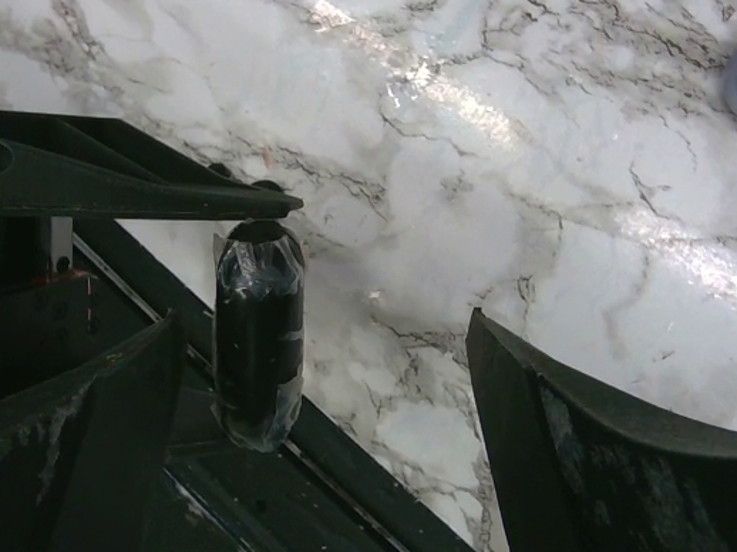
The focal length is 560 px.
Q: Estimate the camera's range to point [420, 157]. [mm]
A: Roughly 288 mm
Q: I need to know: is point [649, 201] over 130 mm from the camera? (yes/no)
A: Yes
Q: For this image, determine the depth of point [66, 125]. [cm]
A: Roughly 16.4 cm
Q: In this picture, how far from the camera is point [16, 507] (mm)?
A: Roughly 73 mm
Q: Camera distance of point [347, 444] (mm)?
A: Roughly 313 mm
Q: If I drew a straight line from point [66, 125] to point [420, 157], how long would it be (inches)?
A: Roughly 6.8 in
